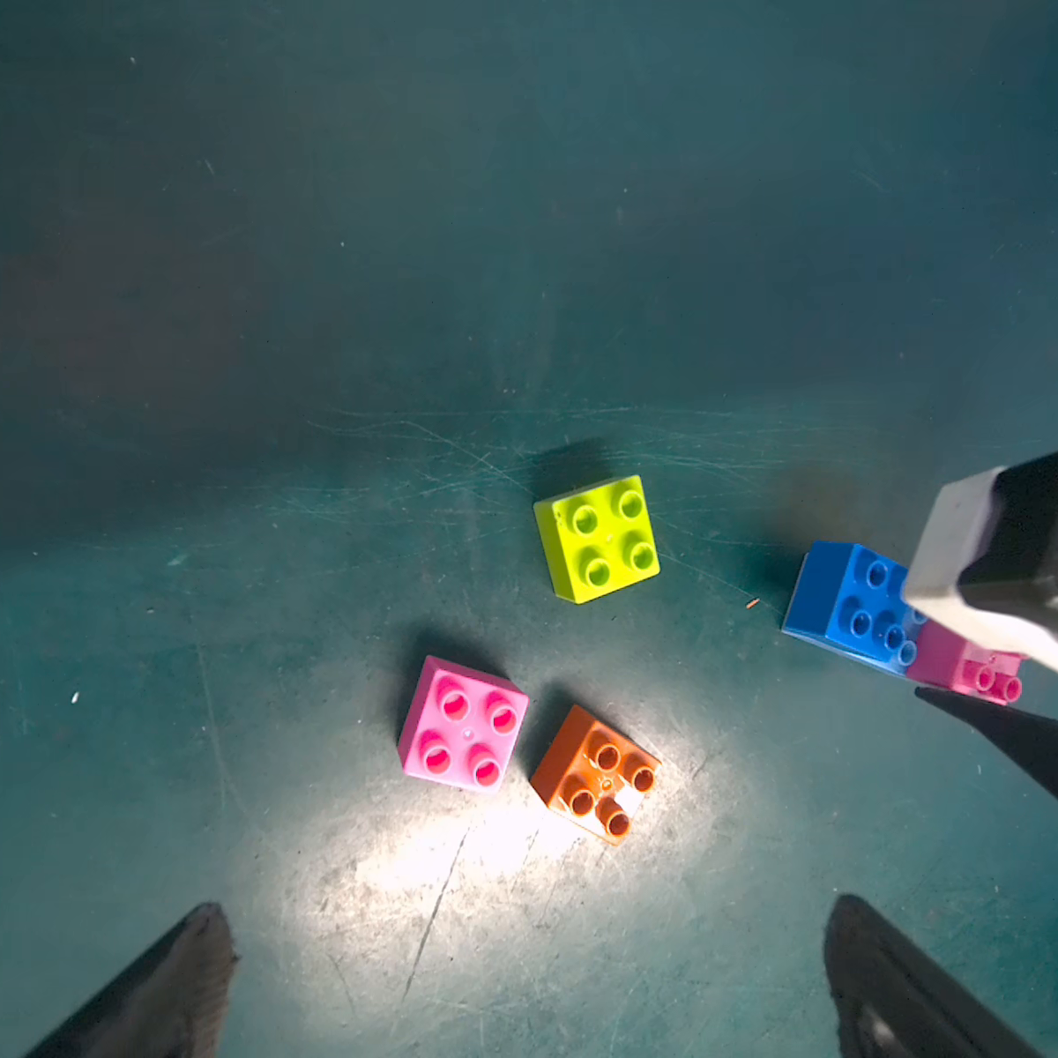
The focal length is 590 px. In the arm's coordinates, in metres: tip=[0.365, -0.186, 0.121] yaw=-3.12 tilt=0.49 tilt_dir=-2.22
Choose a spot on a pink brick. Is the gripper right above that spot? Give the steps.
Pink brick: at (465, 724)
Spot straight below the gripper: (441, 700)
Error right in the image ≈ 0.008 m
Error up in the image ≈ -0.008 m
Image right, in the arm's axes = (cos(yaw), sin(yaw)) = (cos(-3.12), sin(-3.12)) = (-1.000, -0.022)
Image up, in the arm's axes = (-sin(yaw), cos(yaw)) = (0.022, -1.000)
Move = error right × image right + error up × image up = 0.008 × (-1.000, -0.022) + (-0.008) × (0.022, -1.000) = (-0.008, 0.008) m
Target = tip + move = (0.365, -0.186) + (-0.008, 0.008) = (0.357, -0.178) m
Distance to move = √((-0.008)² + 0.008²) = 0.011 m
Lined up (within 0.02 m)? 0.011 < 0.02, so yes
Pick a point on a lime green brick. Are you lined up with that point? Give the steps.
Lime green brick: at (597, 537)
Spot straight below the gripper: (441, 700)
Error right in the image ≈ 0.050 m
Error up in the image ≈ 0.045 m
Image right, in the arm's axes = (cos(yaw), sin(yaw)) = (cos(-3.12), sin(-3.12)) = (-1.000, -0.022)
Image up, in the arm's axes = (-sin(yaw), cos(yaw)) = (0.022, -1.000)
Move = error right × image right + error up × image up = 0.050 × (-1.000, -0.022) + 0.045 × (0.022, -1.000) = (-0.049, -0.046) m
Target = tip + move = (0.365, -0.186) + (-0.049, -0.046) = (0.316, -0.232) m
Distance to move = √((-0.049)² + (-0.046)²) = 0.067 m
Lined up (within 0.02 m)? 0.067 ≥ 0.02, so no
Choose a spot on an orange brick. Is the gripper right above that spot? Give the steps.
Orange brick: at (593, 773)
Spot straight below the gripper: (441, 700)
Error right in the image ≈ 0.050 m
Error up in the image ≈ -0.029 m
Image right, in the arm's axes = (cos(yaw), sin(yaw)) = (cos(-3.12), sin(-3.12)) = (-1.000, -0.022)
Image up, in the arm's axes = (-sin(yaw), cos(yaw)) = (0.022, -1.000)
Move = error right × image right + error up × image up = 0.050 × (-1.000, -0.022) + (-0.029) × (0.022, -1.000) = (-0.051, 0.028) m
Target = tip + move = (0.365, -0.186) + (-0.051, 0.028) = (0.314, -0.158) m
Distance to move = √((-0.051)² + 0.028²) = 0.058 m
Lined up (within 0.02 m)? 0.058 ≥ 0.02, so no
